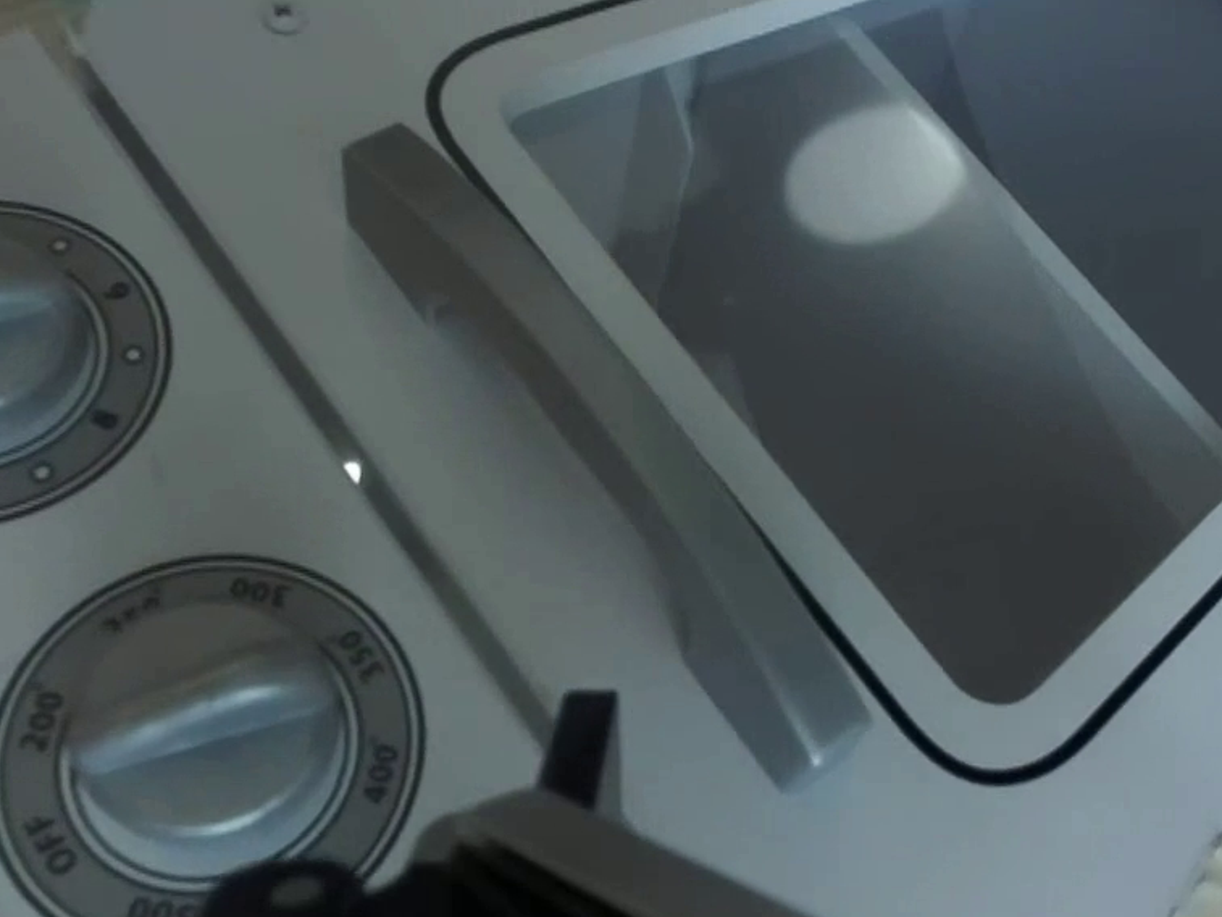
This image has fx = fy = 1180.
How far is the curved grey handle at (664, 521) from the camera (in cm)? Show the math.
True size ≈ 12.4 cm
Opposite edges: (370, 136), (842, 755)
Size in the image = √((842 − 370)² + (755 − 136)²) = 778 px
Depth = focal length × true size ÷ size in the image = 1180 × 12.4 ÷ 778 = 18.8 cm
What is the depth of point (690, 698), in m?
0.184
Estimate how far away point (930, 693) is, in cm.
19.0
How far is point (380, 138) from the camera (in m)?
0.193
